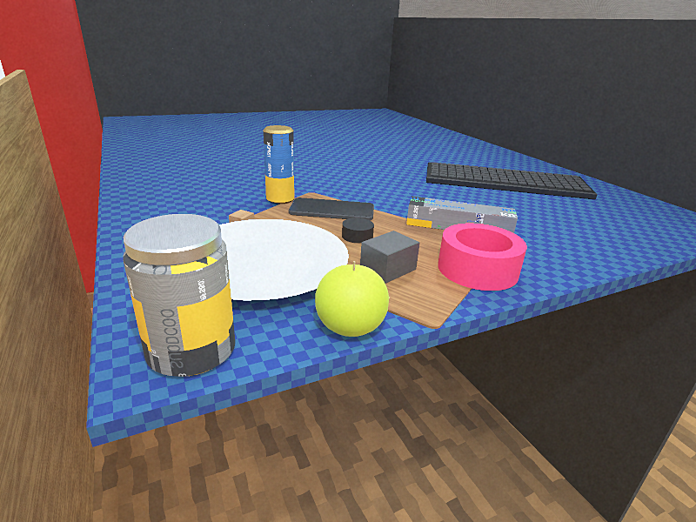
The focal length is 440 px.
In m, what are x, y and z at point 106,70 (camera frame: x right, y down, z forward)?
(-0.772, -0.608, 1.401)

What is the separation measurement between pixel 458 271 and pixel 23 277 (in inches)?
36.03

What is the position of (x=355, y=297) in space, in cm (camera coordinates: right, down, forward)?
(0.7, 3.6, 43.8)

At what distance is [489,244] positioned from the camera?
0.640 meters

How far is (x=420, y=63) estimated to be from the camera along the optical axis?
162.1 cm

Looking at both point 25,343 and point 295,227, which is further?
point 25,343

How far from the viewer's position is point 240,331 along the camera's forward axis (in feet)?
1.574

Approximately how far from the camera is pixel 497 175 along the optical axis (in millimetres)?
1001

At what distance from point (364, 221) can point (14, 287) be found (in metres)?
0.713

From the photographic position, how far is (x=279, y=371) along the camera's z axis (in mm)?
427

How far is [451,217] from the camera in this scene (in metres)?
0.731

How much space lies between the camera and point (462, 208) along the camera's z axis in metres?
0.732

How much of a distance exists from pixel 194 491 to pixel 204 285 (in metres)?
1.105

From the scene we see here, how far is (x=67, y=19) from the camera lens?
63.36 inches

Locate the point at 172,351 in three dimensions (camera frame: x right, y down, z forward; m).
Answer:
(-0.157, 0.081, 0.392)

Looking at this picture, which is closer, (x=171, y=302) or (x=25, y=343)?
(x=171, y=302)

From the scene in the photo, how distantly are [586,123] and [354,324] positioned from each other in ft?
3.094

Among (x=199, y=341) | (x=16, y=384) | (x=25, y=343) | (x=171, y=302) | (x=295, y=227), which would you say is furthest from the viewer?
(x=25, y=343)

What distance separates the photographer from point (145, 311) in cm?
37.7

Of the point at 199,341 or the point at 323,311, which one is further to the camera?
the point at 323,311

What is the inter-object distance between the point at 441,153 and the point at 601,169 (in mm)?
397

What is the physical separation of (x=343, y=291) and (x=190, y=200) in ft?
1.631

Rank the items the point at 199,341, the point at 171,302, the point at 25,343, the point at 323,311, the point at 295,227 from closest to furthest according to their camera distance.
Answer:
the point at 171,302
the point at 199,341
the point at 323,311
the point at 295,227
the point at 25,343
